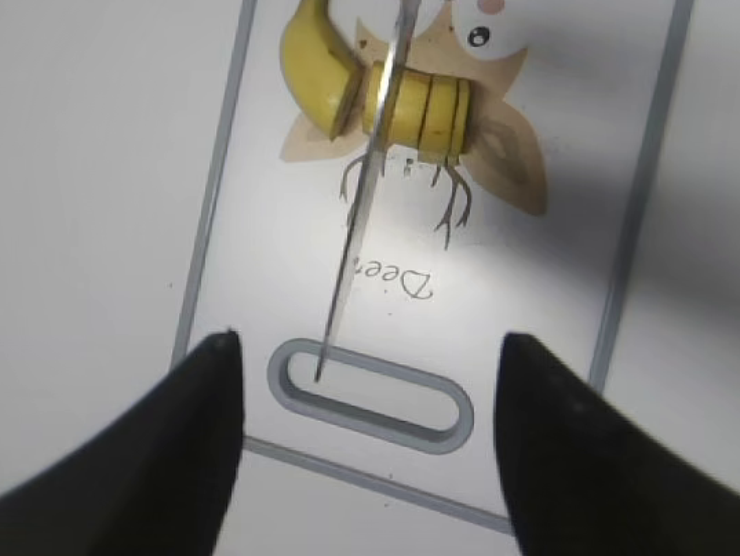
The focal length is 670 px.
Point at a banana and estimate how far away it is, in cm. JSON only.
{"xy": [321, 69], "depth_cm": 32.0}
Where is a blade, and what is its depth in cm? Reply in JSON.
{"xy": [396, 60], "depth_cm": 32.9}
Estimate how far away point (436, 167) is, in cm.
34.2
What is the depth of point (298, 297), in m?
0.360
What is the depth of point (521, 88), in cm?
33.3
